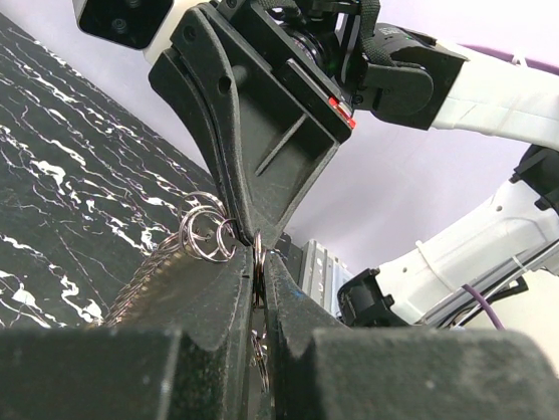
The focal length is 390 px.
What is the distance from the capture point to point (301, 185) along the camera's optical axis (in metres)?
0.188

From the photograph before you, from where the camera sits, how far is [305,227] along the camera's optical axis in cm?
79.2

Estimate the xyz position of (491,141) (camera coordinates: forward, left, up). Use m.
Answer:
(0.680, -0.360, 0.117)

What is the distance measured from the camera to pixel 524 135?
1.106ft

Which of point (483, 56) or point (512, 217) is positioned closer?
point (483, 56)

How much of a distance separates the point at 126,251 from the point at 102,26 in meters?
0.301

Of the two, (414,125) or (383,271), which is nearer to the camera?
(414,125)

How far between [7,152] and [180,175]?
261 millimetres

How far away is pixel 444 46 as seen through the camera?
293 mm

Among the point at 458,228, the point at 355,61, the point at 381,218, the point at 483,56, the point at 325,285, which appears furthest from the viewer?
the point at 381,218

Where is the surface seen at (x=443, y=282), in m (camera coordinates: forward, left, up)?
(0.447, -0.183, -0.082)

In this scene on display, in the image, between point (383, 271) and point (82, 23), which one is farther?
point (383, 271)

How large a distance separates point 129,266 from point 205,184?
27.3cm

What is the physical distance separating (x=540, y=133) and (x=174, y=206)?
453 mm

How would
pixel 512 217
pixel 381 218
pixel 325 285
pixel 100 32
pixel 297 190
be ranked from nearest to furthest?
pixel 297 190 < pixel 100 32 < pixel 512 217 < pixel 325 285 < pixel 381 218

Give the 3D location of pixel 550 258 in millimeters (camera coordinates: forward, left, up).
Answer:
(716, -485, -87)

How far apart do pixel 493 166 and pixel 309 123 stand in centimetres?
61.4

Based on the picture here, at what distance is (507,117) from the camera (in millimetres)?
322

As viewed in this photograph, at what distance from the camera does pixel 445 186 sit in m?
0.725

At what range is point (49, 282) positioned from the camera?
363mm

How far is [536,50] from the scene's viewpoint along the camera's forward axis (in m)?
0.622

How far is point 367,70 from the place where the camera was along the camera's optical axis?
0.260 metres

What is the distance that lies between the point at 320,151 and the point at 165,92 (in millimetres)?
88
